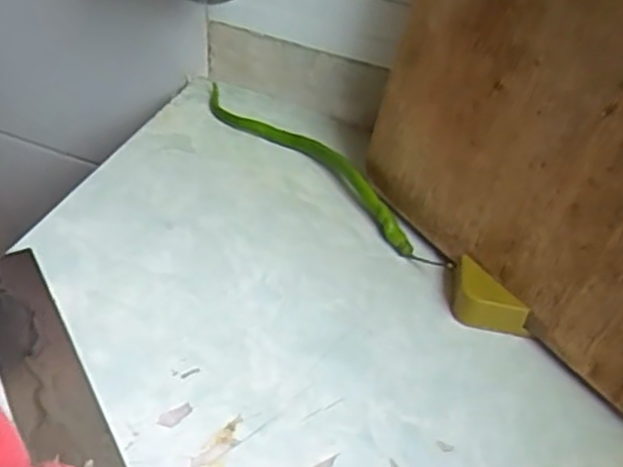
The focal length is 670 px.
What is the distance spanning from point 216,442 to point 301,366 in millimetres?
77

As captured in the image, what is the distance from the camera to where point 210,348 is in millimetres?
449

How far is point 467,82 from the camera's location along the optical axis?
0.466 metres

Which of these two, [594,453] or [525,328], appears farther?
[525,328]

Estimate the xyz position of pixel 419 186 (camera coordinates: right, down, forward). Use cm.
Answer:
(8.5, -3.7, 52.7)

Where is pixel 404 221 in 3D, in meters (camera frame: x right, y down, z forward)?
(0.076, -0.009, 0.543)

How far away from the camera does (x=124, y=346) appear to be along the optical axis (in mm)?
444

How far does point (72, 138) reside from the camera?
0.831 m

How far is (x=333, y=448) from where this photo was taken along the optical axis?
403 millimetres

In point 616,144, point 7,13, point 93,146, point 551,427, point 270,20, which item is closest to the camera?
point 616,144

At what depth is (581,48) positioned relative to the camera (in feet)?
1.290

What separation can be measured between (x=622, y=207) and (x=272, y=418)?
0.246m

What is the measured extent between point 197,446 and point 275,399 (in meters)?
0.057

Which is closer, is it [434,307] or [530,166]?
[530,166]

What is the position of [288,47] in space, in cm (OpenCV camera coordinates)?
(-2.1, -17.4, 62.1)

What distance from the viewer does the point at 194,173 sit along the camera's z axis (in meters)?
0.583

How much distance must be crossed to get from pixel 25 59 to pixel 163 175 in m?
0.335

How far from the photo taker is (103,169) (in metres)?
0.571

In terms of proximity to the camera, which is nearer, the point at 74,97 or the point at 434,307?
the point at 434,307

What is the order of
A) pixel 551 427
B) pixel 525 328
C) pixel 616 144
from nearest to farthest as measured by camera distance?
1. pixel 616 144
2. pixel 551 427
3. pixel 525 328

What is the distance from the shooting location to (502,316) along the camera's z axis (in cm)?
47.4

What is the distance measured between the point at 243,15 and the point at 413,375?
1.204ft

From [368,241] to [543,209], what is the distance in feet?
0.483
